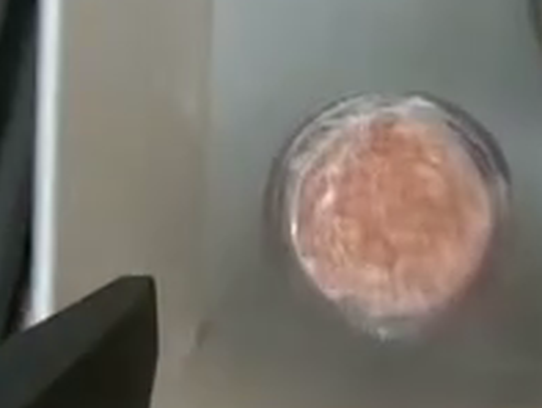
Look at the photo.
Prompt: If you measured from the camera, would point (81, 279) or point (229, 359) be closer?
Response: Point (81, 279), by the look of it.

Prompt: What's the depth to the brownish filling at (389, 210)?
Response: 18.8 centimetres from the camera.

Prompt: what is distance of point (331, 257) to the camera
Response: I'd say 19.0 centimetres.

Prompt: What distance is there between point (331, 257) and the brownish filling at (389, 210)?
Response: About 1.6 centimetres.

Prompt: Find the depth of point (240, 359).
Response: Roughly 19.5 centimetres.

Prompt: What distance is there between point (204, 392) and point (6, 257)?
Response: It's about 5.1 centimetres.

